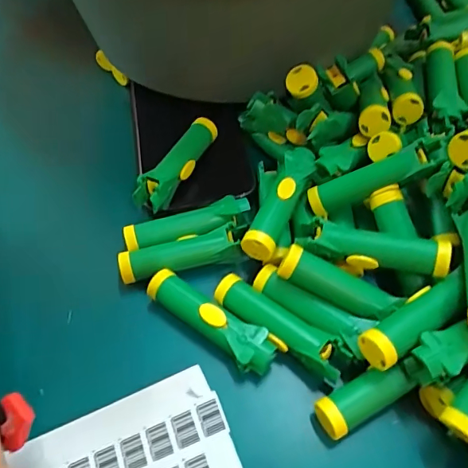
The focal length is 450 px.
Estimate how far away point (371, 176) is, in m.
0.266
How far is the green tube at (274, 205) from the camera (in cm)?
28.1
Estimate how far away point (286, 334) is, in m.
0.242
